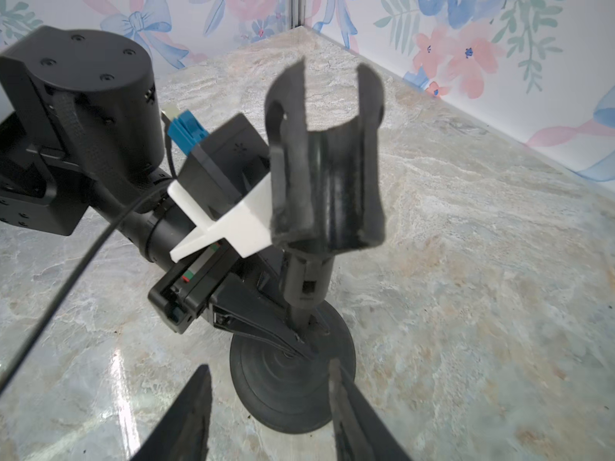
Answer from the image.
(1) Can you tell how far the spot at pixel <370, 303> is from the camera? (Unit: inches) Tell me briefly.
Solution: Along the camera's viewing axis, the spot at pixel <370, 303> is 10.8 inches out.
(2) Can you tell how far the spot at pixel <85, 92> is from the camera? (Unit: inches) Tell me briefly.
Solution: Along the camera's viewing axis, the spot at pixel <85, 92> is 4.1 inches out.
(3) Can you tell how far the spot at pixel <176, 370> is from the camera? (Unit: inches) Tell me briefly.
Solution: Along the camera's viewing axis, the spot at pixel <176, 370> is 8.9 inches out.
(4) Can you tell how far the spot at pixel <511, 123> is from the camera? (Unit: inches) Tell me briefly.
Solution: Along the camera's viewing axis, the spot at pixel <511, 123> is 17.3 inches out.
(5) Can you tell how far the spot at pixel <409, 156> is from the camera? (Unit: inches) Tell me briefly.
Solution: Along the camera's viewing axis, the spot at pixel <409, 156> is 15.7 inches out.
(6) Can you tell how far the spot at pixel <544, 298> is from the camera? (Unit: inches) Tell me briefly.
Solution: Along the camera's viewing axis, the spot at pixel <544, 298> is 11.5 inches out.
